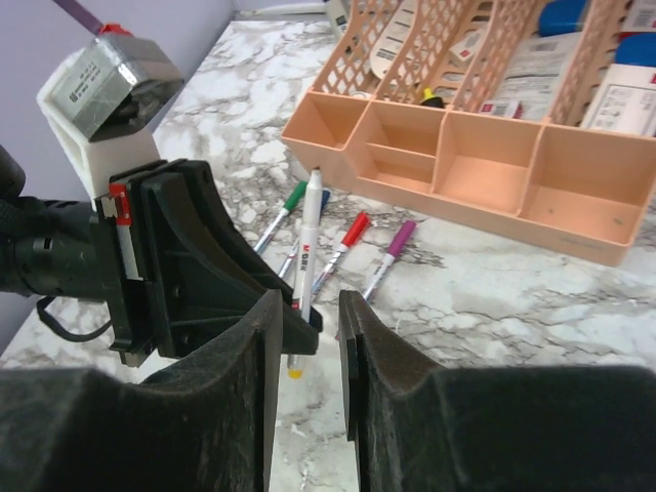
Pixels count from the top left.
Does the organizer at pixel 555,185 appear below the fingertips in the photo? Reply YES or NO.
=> NO
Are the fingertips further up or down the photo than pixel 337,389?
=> up
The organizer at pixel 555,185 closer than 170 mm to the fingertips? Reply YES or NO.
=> NO
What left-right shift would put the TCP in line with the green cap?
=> 31 mm to the left
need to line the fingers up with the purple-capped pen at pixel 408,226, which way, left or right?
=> right
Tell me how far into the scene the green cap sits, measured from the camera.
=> approx. 490 mm
